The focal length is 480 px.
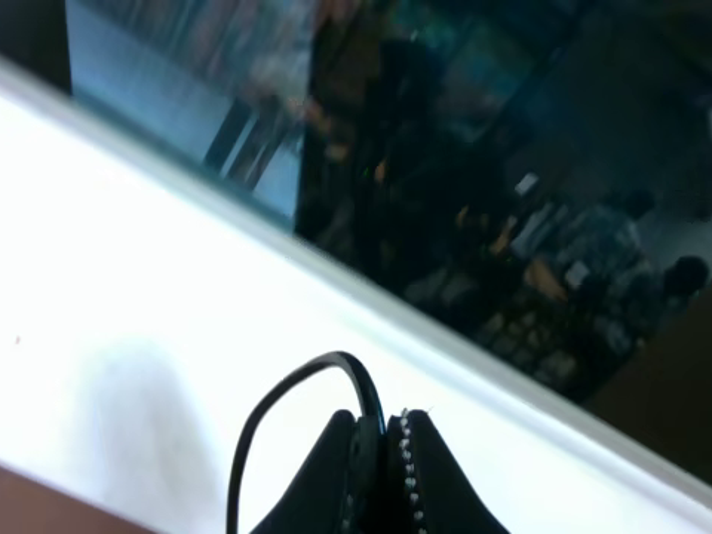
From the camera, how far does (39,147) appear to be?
0.384m

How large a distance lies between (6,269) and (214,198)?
192mm

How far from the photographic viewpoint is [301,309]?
42.6 cm

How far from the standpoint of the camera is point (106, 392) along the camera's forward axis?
18.89 inches

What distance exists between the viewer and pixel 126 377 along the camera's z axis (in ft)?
1.542

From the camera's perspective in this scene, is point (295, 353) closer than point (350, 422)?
No

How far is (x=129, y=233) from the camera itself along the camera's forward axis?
40.9 cm

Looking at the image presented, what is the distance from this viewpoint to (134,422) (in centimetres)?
49.2

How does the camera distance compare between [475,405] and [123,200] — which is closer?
[123,200]

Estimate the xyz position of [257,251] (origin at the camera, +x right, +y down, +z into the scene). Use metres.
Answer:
(-0.082, -0.013, 0.411)

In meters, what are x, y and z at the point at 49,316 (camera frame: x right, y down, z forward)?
(-0.276, 0.045, 0.448)

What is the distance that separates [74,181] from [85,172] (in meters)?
0.014

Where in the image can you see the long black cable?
(334, 358)

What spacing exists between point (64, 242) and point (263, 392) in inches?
8.49

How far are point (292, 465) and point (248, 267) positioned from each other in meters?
0.224

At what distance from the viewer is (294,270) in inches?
16.48

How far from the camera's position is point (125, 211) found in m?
0.400

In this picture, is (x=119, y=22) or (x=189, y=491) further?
(x=189, y=491)
